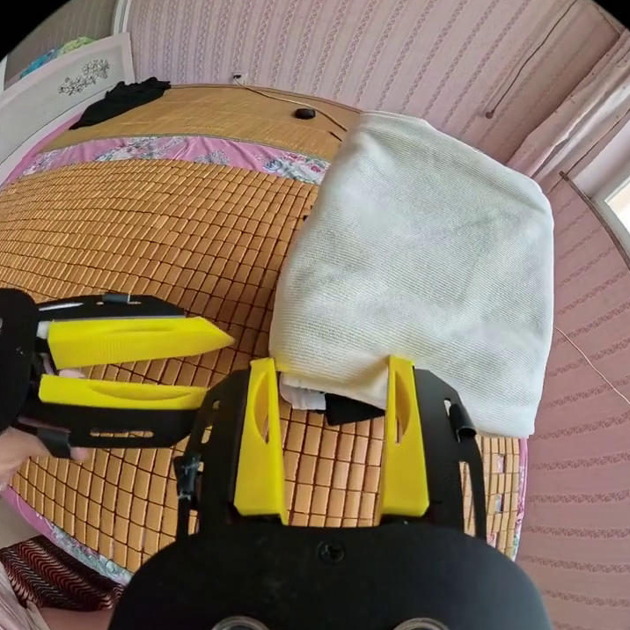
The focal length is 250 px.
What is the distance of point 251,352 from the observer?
13.62 inches

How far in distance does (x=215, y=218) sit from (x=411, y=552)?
0.551m

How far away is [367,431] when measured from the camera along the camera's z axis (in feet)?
1.046

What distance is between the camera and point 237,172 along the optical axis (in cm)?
56.9

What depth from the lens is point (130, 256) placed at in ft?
1.291

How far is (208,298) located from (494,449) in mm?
580

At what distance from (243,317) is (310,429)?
193 mm

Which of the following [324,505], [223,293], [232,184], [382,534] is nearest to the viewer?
[382,534]

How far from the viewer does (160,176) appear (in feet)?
1.720

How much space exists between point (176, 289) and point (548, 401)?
129.1 centimetres

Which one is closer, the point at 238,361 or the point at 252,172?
the point at 238,361

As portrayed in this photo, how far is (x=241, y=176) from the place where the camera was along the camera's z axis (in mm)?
562

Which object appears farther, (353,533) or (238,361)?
(238,361)

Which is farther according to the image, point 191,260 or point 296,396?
point 191,260

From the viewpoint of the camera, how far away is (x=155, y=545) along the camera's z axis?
0.186 metres

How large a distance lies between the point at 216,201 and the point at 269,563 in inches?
23.31

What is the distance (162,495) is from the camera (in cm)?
22.5

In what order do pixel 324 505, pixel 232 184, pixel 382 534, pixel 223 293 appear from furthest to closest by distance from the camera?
pixel 232 184
pixel 223 293
pixel 324 505
pixel 382 534

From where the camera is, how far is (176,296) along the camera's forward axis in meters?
0.370

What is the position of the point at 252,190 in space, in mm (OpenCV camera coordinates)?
(-147, -291, 539)

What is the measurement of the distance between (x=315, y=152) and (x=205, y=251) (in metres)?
0.514

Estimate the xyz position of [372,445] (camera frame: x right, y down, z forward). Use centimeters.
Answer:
(8.1, 18.3, 31.0)

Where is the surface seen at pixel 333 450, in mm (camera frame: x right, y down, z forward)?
(22, 179, 296)
